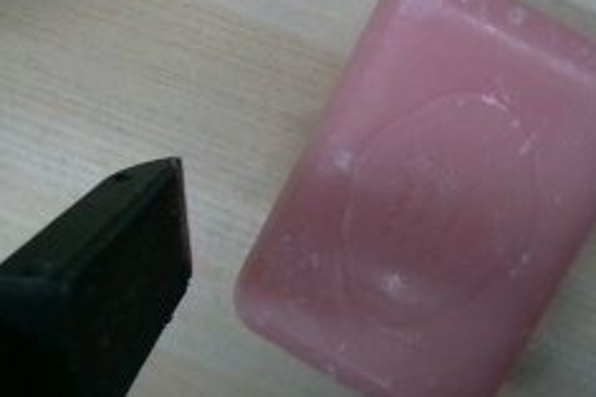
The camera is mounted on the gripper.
- gripper opening for the pink soap bar: 5.0 cm
- the pink soap bar depth: 9.4 cm
- the pink soap bar longest dimension: 7.5 cm
